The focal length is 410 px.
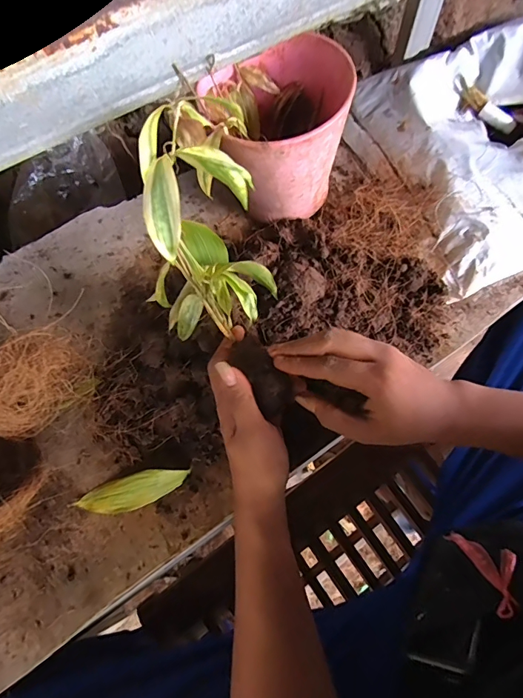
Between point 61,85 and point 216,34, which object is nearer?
point 61,85

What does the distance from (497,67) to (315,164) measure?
15.18 inches

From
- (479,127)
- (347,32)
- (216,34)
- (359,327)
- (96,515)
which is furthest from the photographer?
(347,32)

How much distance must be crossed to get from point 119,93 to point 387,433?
352mm

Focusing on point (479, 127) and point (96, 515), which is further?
point (479, 127)

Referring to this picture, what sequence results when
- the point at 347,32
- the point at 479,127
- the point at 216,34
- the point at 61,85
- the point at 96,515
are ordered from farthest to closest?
the point at 347,32 > the point at 479,127 > the point at 96,515 > the point at 216,34 > the point at 61,85

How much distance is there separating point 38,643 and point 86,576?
0.06 meters

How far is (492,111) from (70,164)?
713 mm

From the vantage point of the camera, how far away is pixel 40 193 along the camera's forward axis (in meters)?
0.78

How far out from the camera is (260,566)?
328 mm

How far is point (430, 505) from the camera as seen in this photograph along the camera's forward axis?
546mm

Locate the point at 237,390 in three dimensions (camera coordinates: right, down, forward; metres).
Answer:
(-0.019, 0.034, 0.335)

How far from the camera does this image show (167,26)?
320 mm

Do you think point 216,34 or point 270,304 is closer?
point 216,34

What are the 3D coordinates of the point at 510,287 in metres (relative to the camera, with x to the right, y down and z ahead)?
(0.297, -0.074, 0.492)

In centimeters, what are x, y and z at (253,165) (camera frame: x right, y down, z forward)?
(-0.7, -17.6, 39.8)

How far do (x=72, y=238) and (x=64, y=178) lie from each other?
1.224ft

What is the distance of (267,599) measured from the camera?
0.32 meters

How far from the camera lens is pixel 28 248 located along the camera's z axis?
19.93 inches

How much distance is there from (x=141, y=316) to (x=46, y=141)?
7.37 inches

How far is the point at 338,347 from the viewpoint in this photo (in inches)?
12.92

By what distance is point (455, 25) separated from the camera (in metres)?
1.14

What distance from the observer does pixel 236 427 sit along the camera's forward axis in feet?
1.11
